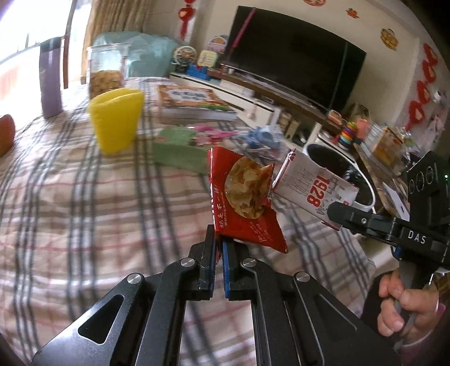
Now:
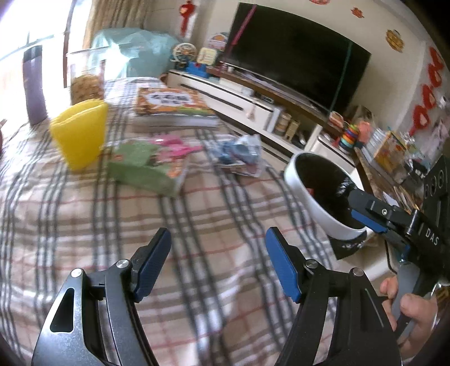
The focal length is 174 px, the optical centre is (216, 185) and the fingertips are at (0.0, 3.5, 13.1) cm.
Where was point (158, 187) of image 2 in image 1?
[200, 166]
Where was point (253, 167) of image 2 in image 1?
[276, 151]
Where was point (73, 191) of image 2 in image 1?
[110, 172]
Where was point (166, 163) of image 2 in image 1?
[206, 145]
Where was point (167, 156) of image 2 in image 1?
[205, 139]
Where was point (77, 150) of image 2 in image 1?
[114, 133]
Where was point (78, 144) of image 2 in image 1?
[117, 126]
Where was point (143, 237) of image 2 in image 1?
[191, 209]
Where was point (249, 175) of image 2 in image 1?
[273, 158]
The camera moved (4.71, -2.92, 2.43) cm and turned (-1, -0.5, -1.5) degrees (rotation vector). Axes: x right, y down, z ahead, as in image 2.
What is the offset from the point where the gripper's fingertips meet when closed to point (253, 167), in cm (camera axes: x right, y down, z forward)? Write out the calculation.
In image 1: (276, 151)
Lens distortion: too large to triangulate
Depth by eye ≈ 22.2 cm
Right of the camera = (x - centre x) * depth / focal length = (253 - 216) * 22.2 / 174 = 4.7 cm
Down from the camera = (y - centre y) * depth / focal length = (167 - 185) * 22.2 / 174 = -2.3 cm
Offset = (right, down, depth) - fingertips = (4.7, -2.3, 22.2) - (0.0, 3.5, 13.1) = (4.7, -5.8, 9.1) cm
Would the fingertips close on that exact spot? no
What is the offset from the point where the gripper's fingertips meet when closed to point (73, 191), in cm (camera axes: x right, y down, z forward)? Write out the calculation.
In image 1: (110, 172)
Lens distortion: too large to triangulate
Depth by eye ≈ 15.5 cm
Right of the camera ≈ -17.1 cm
Down from the camera ≈ 0.8 cm
Offset = (right, down, depth) - fingertips = (-17.1, 0.8, 15.5) - (0.0, 3.5, 13.1) = (-17.1, -2.7, 2.4) cm
Would the fingertips close on that exact spot? no
